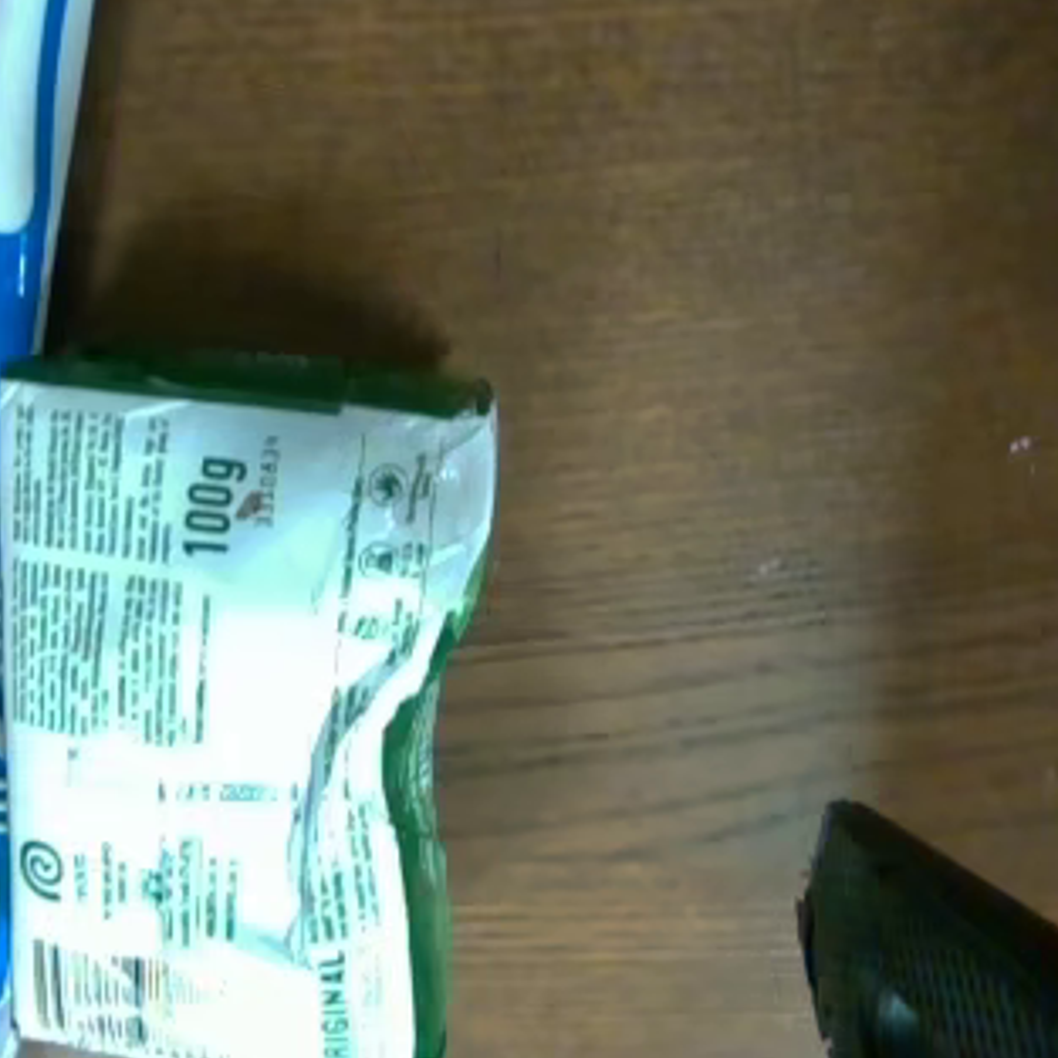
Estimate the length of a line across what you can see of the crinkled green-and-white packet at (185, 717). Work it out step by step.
Real span ~ 4.9 cm
Edges: (10, 715), (435, 722)
Span in pixels = sqrt((435 - 10)**2 + (722 - 715)**2) = 425 px
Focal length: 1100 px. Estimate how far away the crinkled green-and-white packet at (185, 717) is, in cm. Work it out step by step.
Distance = focal length * real span / span in pixels = 1100 * 4.9 / 425 = 12.7 cm
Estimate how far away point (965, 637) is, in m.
0.15
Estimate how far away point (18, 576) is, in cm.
12.1
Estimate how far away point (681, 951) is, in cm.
16.6
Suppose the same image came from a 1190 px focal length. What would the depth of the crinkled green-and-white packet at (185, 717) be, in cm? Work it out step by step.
Distance = focal length * real span / span in pixels = 1190 * 4.9 / 425 = 13.7 cm
